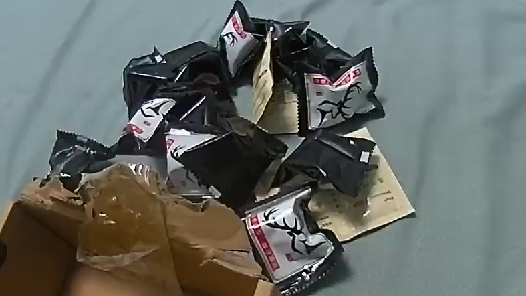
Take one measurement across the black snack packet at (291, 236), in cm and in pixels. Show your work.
Real size ≈ 5.7 cm
Endpoints: (273, 196), (313, 283)
Size in the image = √((313 − 273)² + (283 − 196)²) = 96 px
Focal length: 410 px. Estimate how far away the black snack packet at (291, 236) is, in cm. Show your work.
Distance from the camera = focal length × real size ÷ size in the image = 410 × 5.7 ÷ 96 = 24.3 cm
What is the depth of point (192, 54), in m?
0.326
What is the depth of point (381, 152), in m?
0.289
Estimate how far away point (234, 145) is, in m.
0.264
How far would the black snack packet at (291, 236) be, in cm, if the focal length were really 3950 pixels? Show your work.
Distance from the camera = focal length × real size ÷ size in the image = 3950 × 5.7 ÷ 96 = 234.5 cm
